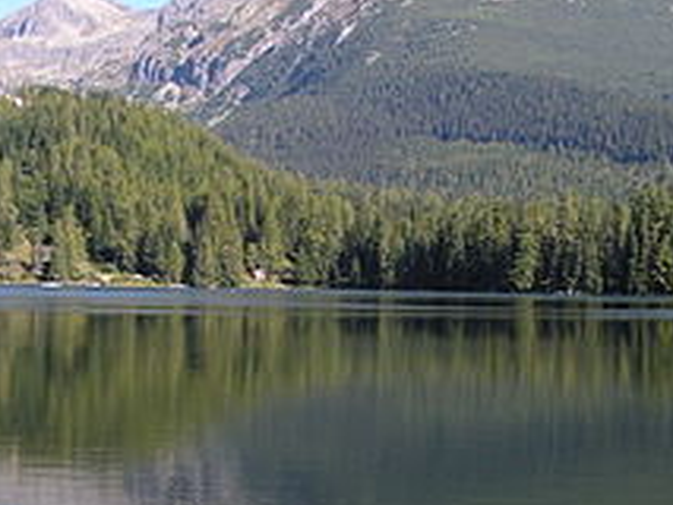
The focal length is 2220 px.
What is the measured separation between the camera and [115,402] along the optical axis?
48.4 m

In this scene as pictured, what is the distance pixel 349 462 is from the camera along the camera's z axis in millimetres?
35193

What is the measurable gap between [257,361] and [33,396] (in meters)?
14.8

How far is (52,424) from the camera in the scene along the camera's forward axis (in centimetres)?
4269

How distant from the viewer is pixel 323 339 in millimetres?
80927

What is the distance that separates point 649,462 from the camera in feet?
114

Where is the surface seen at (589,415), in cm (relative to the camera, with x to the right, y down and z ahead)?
(495, 321, 4410)

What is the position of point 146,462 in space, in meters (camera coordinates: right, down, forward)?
(-2.76, 3.21, 35.49)

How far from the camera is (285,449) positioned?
37.4 m

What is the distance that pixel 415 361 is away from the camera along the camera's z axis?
2534 inches

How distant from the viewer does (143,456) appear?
36.5 meters

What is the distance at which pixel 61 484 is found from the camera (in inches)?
1288

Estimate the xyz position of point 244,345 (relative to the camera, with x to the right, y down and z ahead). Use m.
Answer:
(-2.79, 3.05, 75.28)
